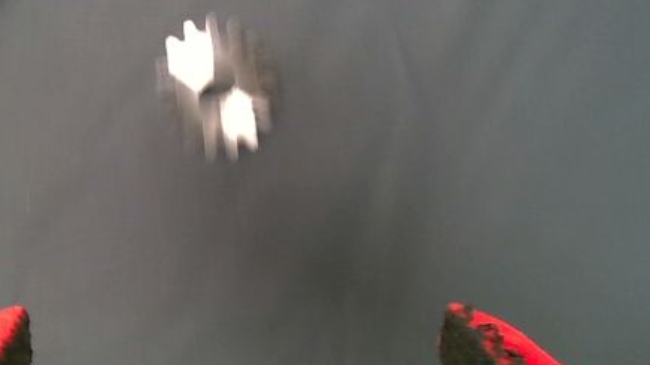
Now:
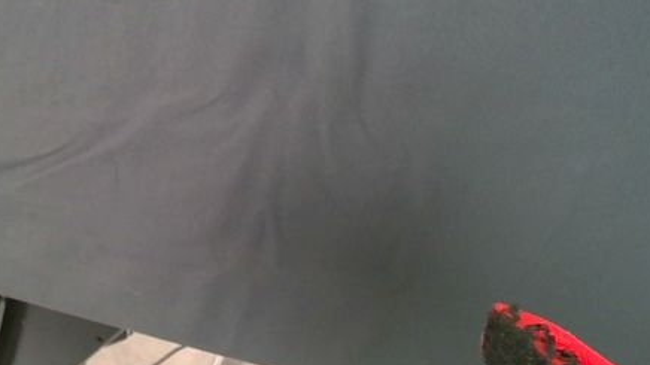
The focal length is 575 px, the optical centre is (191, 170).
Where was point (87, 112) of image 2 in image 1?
[131, 325]
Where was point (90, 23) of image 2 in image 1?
[146, 248]
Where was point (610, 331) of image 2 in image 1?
out of view
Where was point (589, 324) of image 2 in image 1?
out of view
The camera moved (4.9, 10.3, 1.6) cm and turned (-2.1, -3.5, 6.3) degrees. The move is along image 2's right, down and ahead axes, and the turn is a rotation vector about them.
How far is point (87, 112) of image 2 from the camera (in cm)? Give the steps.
In image 1: (131, 325)
Lens distortion: small
Without the rotation = (131, 325) rotated by (2.1, 3.5, -6.3) degrees = (183, 306)
Parallax in y = 306 − 112 = 194 px
Pixels from centre = 306 − 170 = 136 px
Depth = (focal length × move down − pixels from centre × move ahead) ÷ parallax = (575 × 10.3 − 136 × 1.6) ÷ 194 = (5922.5 − 217.6) ÷ 194 = 5704.9 ÷ 194 = 29.4 cm
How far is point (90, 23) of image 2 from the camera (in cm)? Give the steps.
In image 1: (146, 248)
Lens distortion: small
Without the rotation = (146, 248) rotated by (2.1, 3.5, -6.3) degrees = (189, 229)
Parallax in y = 229 − 23 = 206 px
Pixels from centre = 229 − 170 = 59 px
Depth = (focal length × move down − pixels from centre × move ahead) ÷ parallax = (575 × 10.3 − 59 × 1.6) ÷ 206 = (5922.5 − 94.4) ÷ 206 = 5828.1 ÷ 206 = 28.3 cm
